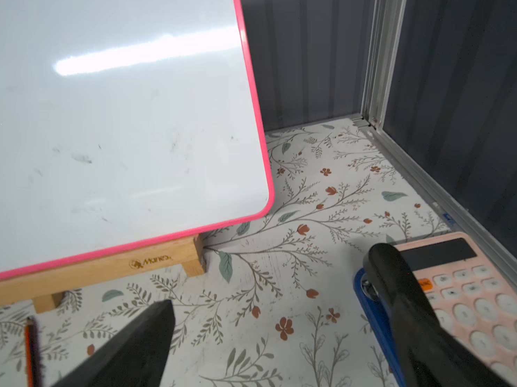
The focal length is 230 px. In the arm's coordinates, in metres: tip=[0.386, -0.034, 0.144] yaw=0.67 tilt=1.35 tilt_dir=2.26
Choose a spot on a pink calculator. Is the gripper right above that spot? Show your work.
Pink calculator: at (485, 302)
Spot straight below the gripper: below the image
Offset right in the image ≈ 0.156 m
Offset up in the image ≈ 0.051 m
Image right, in the arm's axes = (cos(yaw), sin(yaw)) = (cos(0.67), sin(0.67)) = (0.784, 0.621)
Image up, in the arm's axes = (-sin(yaw), cos(yaw)) = (-0.621, 0.784)
Move = offset right × image right + offset up × image up = 0.156 × (0.784, 0.621) + 0.051 × (-0.621, 0.784) = (0.091, 0.137) m
Goal = tip + move = (0.386, -0.034) + (0.091, 0.137) = (0.477, 0.103) m
Distance to move = √(0.091² + 0.137²) = 0.164 m
Lined up (within 0.02 m)? 0.164 ≥ 0.02, so no
